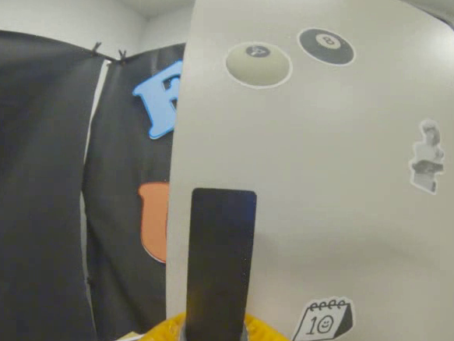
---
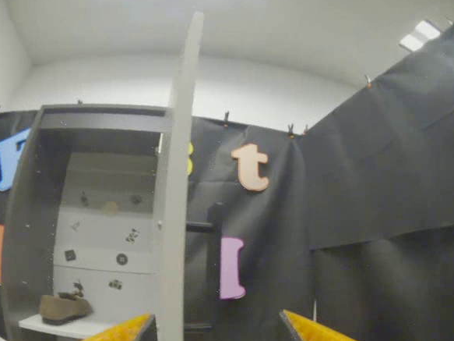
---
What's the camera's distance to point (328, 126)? Approximately 116.3 cm.
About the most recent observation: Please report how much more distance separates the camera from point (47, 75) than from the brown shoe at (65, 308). Approximately 135.7 cm.
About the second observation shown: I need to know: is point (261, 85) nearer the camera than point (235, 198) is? No.
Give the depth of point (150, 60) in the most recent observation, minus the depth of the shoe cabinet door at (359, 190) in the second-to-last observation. 191.2 cm.
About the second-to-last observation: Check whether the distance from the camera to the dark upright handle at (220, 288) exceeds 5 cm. Yes.
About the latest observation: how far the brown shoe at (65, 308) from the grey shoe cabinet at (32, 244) Approximately 21.6 cm.
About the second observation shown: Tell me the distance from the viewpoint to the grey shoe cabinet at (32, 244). Approximately 51.4 cm.
